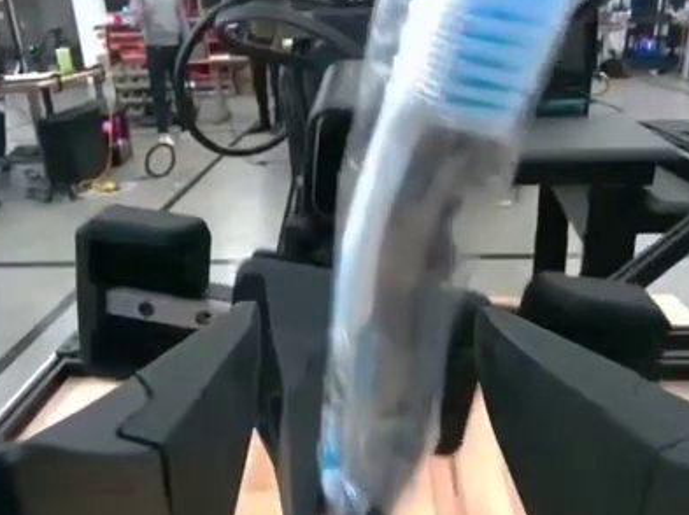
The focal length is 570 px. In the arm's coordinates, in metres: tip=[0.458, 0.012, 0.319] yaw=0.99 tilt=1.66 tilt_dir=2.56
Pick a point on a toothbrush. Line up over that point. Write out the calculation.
Toothbrush: pixel (433, 172)
Spot straight below the gripper: (371, 437)
Error right in the picture ≈ 0.010 m
Error up in the picture ≈ -0.008 m, ignoring height (the point only appears above the landing spot because of the viewpoint)
Picture right, in the arm's axes = (cos(yaw), sin(yaw)) = (cos(0.99), sin(0.99)) = (0.549, 0.836)
Picture up, in the arm's axes = (-sin(yaw), cos(yaw)) = (-0.836, 0.549)
Move = error right * picture right + error up * picture up = 0.010 * (0.549, 0.836) + (-0.008) * (-0.836, 0.549) = (0.012, 0.004) m
Target = tip + move = (0.458, 0.012) + (0.012, 0.004) = (0.470, 0.016) m
Length of the move = sqrt(0.012^2 + 0.004^2) = 0.013 m
Lined up to begin with (within 0.02 m)? 0.013 < 0.02, so yes
